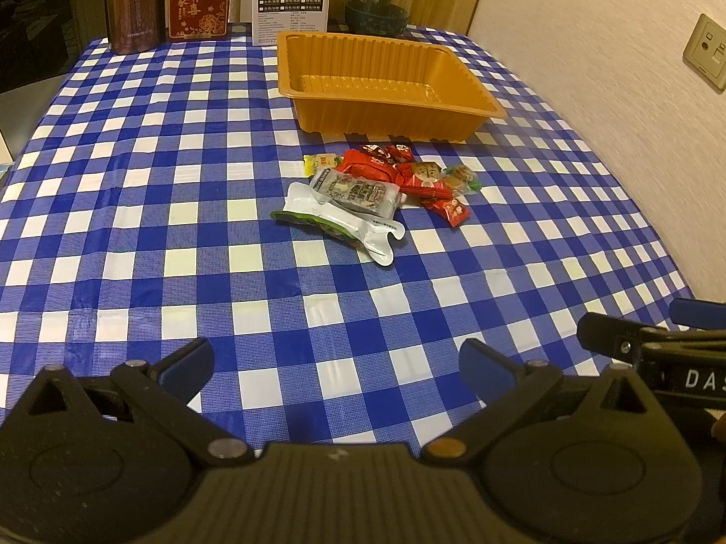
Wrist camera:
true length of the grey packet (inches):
3.4
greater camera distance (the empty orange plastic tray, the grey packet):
empty orange plastic tray
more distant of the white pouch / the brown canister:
brown canister
